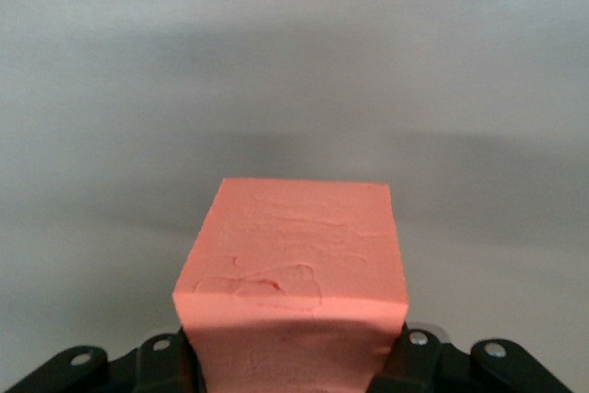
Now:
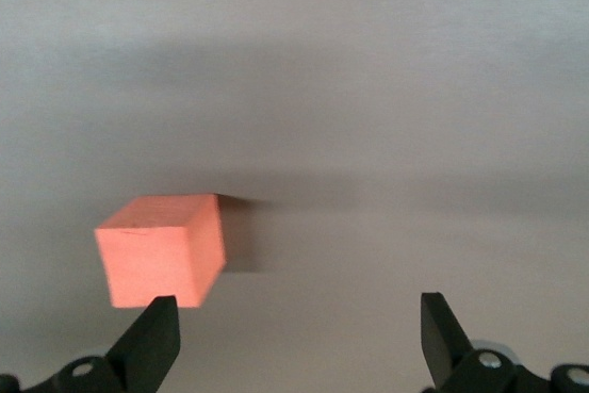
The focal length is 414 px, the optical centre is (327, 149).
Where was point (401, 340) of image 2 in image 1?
[467, 333]
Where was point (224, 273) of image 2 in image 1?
hidden
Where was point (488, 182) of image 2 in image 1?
[582, 153]
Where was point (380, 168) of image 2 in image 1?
[451, 136]
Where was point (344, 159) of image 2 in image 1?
[408, 125]
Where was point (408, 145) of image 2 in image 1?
[485, 108]
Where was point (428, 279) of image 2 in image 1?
[503, 266]
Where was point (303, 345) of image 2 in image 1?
hidden
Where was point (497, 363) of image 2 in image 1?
on the gripper
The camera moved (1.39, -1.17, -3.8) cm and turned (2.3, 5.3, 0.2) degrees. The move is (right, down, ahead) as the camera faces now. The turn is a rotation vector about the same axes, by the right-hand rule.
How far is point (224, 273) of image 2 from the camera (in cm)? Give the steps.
Same point in image 1: hidden, so can't triangulate
Estimated depth ≈ 32.5 cm
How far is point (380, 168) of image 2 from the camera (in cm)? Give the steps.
Same point in image 1: (451, 136)
Lens distortion: small
Without the rotation = (451, 136) rotated by (-2.3, -5.3, -0.2) degrees = (410, 152)
Parallax in x = 410 - 380 = 30 px
Pixels from centre = 410 - 327 = 83 px
Depth = (focal length * move right - pixels from centre * move ahead) / parallax = (414 * 1.39 - 83 * (-3.8)) / 30 = (575.46 - (-315.4)) / 30 = 890.86 / 30 = 29.7 cm
